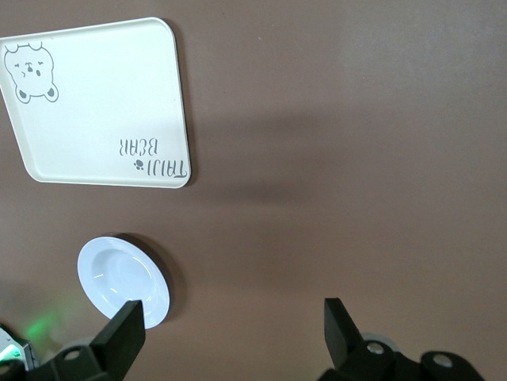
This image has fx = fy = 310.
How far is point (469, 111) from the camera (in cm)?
37.8
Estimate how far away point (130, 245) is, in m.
0.579
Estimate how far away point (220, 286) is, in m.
0.588
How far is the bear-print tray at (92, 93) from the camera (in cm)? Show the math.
True span ≈ 27.0 cm
Opposite edges: (83, 27), (102, 184)
Span in the image = sqrt((102 - 83)^2 + (184 - 27)^2) = 158 px
Distance = focal length * true span / span in the image = 310 * 27.0 / 158 = 53.0 cm
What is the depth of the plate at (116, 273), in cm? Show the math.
True span ≈ 21.7 cm
Opposite edges: (85, 244), (161, 321)
Span in the image = sqrt((161 - 85)^2 + (321 - 244)^2) = 108 px
Distance = focal length * true span / span in the image = 310 * 21.7 / 108 = 62.3 cm
